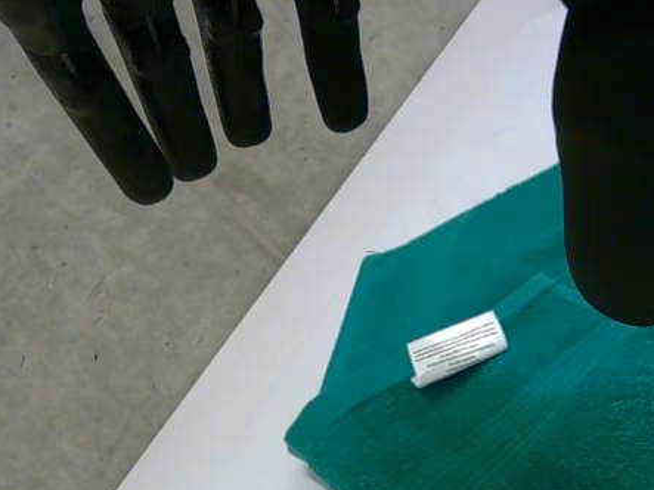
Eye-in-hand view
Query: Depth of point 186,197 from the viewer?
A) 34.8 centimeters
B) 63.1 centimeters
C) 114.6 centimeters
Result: B
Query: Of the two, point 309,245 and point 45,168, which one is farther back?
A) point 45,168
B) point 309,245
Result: B
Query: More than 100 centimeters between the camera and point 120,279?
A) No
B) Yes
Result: A
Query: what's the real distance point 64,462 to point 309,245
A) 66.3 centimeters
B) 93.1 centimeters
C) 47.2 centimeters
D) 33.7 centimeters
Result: D
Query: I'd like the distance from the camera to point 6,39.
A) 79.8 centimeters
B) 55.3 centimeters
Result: B
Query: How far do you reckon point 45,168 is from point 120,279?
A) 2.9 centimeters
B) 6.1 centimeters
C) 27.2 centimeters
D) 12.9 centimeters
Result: D
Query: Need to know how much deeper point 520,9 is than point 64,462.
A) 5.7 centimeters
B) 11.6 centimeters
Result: B
